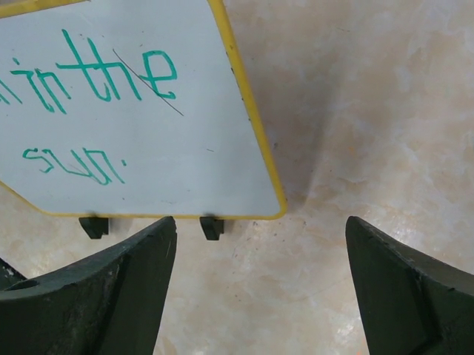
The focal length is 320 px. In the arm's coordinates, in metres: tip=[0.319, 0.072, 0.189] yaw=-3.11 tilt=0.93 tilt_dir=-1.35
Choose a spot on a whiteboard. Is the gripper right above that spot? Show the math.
Whiteboard: at (109, 125)
Spot straight below the gripper: (308, 206)
Error right in the picture ≈ -0.130 m
Error up in the picture ≈ 0.063 m
Picture right, in the arm's axes = (cos(yaw), sin(yaw)) = (cos(-3.11), sin(-3.11)) = (-1.000, -0.032)
Picture up, in the arm's axes = (-sin(yaw), cos(yaw)) = (0.032, -1.000)
Move = error right × picture right + error up × picture up = -0.130 × (-1.000, -0.032) + 0.063 × (0.032, -1.000) = (0.132, -0.059) m
Target = tip + move = (0.319, 0.072) + (0.132, -0.059) = (0.451, 0.013) m
Distance to move = √(0.132² + (-0.059)²) = 0.145 m
Lined up (within 0.02 m)? 0.145 ≥ 0.02, so no
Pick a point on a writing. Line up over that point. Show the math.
Writing: at (33, 154)
Spot straight below the gripper: (308, 206)
Error right in the picture ≈ -0.231 m
Error up in the picture ≈ 0.046 m
Picture right, in the arm's axes = (cos(yaw), sin(yaw)) = (cos(-3.11), sin(-3.11)) = (-1.000, -0.032)
Picture up, in the arm's axes = (-sin(yaw), cos(yaw)) = (0.032, -1.000)
Move = error right × picture right + error up × picture up = -0.231 × (-1.000, -0.032) + 0.046 × (0.032, -1.000) = (0.232, -0.039) m
Target = tip + move = (0.319, 0.072) + (0.232, -0.039) = (0.551, 0.033) m
Distance to move = √(0.232² + (-0.039)²) = 0.235 m
Lined up before the move (within 0.02 m)? 0.235 ≥ 0.02, so no
